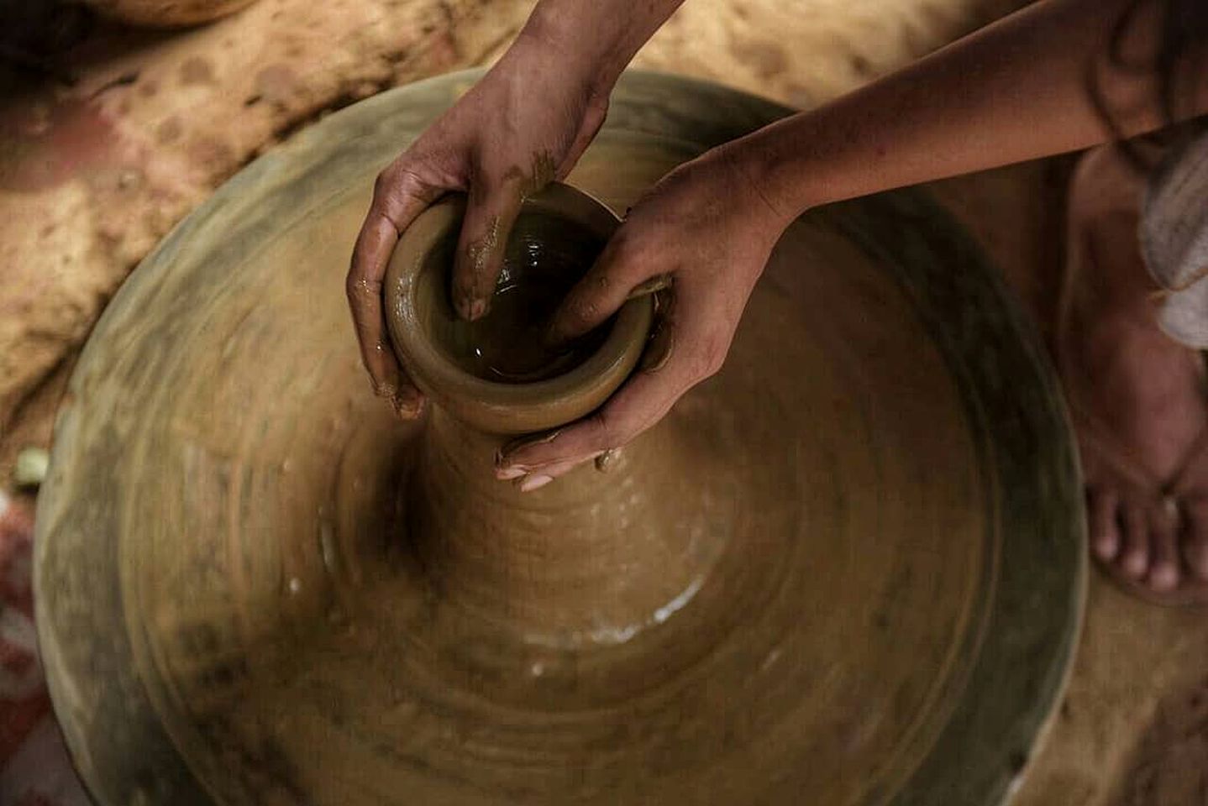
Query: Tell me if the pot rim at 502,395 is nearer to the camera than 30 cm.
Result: No
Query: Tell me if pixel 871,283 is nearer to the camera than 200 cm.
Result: Yes
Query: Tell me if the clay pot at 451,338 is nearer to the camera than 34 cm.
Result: No
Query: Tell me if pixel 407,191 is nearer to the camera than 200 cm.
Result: Yes
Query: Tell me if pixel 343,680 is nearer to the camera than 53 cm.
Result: No
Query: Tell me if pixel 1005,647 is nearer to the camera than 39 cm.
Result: No
